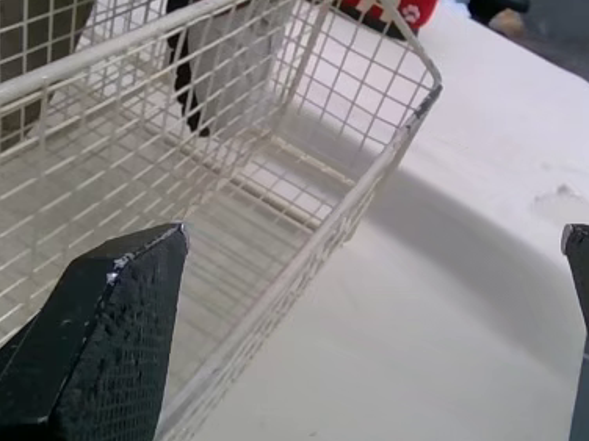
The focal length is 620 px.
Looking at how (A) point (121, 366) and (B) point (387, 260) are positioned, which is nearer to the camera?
(A) point (121, 366)

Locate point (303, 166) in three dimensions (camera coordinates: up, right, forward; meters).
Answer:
(0.034, 0.006, 0.384)

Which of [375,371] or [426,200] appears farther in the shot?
[426,200]

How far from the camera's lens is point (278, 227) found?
13.42 inches

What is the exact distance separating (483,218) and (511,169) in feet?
0.271

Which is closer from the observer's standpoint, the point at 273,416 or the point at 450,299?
the point at 273,416

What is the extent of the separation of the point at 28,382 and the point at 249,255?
25.8 cm

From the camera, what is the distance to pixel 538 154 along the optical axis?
0.508 m

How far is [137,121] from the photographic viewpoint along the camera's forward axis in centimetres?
34.6

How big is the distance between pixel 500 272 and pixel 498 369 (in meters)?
0.077

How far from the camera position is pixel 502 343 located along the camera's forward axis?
334mm

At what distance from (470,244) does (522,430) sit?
0.412 feet

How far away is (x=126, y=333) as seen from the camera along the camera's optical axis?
2.97 inches

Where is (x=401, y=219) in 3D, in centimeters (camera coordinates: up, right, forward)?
(0.1, 6.7, 38.1)

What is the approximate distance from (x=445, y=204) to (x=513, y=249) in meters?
0.052

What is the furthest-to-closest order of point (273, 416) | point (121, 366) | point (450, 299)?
1. point (450, 299)
2. point (273, 416)
3. point (121, 366)

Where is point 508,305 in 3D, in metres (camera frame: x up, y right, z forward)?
(-0.050, 0.125, 0.357)

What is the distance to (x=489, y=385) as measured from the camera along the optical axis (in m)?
0.310

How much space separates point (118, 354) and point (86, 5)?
23.6 cm

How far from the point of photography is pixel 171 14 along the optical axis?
6.90 inches

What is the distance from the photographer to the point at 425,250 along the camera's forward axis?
36.7 centimetres

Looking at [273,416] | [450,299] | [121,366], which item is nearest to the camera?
[121,366]

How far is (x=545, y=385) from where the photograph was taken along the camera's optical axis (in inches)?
12.63
